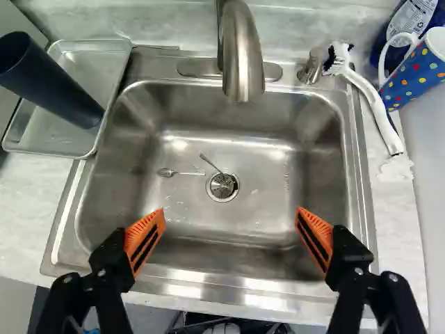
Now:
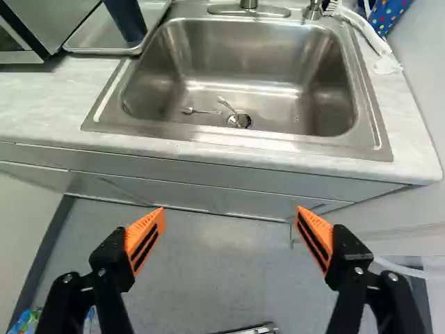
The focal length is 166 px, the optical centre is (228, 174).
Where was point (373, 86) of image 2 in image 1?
[371, 195]
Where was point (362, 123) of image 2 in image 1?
hidden
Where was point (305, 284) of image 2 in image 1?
hidden
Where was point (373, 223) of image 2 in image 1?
hidden
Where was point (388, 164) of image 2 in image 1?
hidden
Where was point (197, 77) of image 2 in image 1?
[175, 130]
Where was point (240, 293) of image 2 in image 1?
hidden
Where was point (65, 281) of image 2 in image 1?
on the gripper
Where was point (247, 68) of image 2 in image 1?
[231, 124]
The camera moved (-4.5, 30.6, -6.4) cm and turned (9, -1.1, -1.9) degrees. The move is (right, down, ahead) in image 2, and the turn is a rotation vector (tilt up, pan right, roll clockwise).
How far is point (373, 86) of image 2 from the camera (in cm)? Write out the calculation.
Match in image 1: (371, 195)
Lens distortion: small
Without the rotation = (371, 195) rotated by (-9, 1.1, 1.9) degrees = (381, 228)
Disparity in y = 228 - 86 = 142 px
Pixels from centre = 228 - 174 = 54 px
Depth = (focal length * move down - pixels from centre * move ahead) / disparity = (166 * 30.6 - 54 * (-6.4)) / 142 = (5079.6 - (-345.6)) / 142 = 5425.2 / 142 = 38.2 cm
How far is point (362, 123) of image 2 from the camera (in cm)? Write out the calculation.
Match in image 1: hidden, so can't triangulate
Depth by eye: about 33.8 cm
